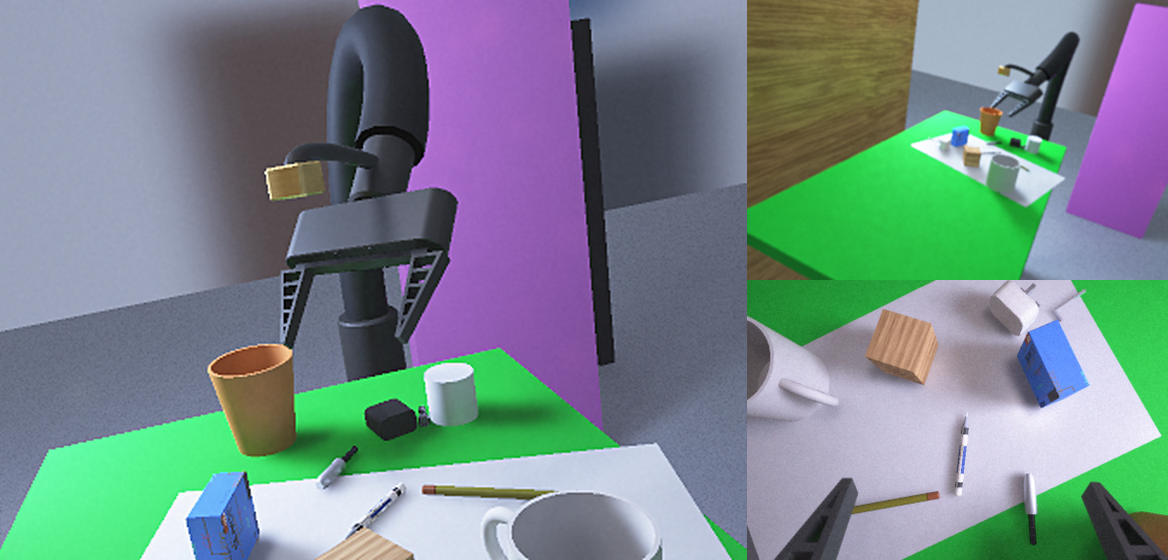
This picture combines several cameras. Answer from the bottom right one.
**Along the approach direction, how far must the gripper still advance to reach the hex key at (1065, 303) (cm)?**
Estimated 21.6 centimeters.

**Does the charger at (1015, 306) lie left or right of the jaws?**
Looks like right.

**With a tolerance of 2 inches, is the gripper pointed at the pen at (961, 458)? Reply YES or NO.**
NO.

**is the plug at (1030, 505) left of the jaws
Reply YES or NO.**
NO.

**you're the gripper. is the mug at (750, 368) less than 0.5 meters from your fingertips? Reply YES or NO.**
YES.

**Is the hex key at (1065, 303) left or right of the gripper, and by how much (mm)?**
Should be 109 millimeters to the right.

